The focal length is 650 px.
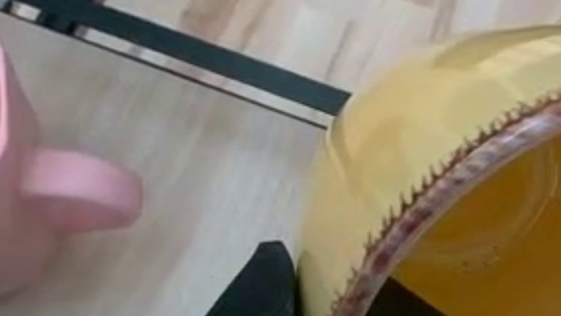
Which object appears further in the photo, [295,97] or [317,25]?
[317,25]

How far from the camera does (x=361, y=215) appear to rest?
82mm

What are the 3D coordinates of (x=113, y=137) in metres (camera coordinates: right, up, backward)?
(-0.072, 0.009, -0.275)

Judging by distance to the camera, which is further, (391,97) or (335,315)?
(391,97)

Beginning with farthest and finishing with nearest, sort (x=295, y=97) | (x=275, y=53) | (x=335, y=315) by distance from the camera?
(x=275, y=53), (x=295, y=97), (x=335, y=315)

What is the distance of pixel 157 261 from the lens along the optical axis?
0.259m

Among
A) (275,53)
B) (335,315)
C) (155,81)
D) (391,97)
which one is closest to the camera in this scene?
(335,315)

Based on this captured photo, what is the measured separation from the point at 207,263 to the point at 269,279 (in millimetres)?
175

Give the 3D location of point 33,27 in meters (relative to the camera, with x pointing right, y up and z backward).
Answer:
(-0.111, 0.059, -0.284)

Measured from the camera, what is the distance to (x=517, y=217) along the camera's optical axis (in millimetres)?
150

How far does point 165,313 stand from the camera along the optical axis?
0.252 metres

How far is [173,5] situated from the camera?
0.484 meters

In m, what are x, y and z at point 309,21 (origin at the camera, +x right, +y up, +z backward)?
(0.021, 0.102, -0.486)

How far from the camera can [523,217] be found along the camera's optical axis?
5.89 inches

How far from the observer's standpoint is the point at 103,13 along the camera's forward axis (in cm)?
25.4

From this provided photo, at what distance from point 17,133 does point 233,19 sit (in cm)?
33.1

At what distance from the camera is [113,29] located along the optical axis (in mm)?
253

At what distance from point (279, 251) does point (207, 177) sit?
0.172m

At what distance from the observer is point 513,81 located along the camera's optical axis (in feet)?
0.269

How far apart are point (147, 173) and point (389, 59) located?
259 mm

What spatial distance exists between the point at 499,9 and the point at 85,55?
0.338 meters

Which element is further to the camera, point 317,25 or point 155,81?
point 317,25

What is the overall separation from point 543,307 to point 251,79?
14.1 centimetres
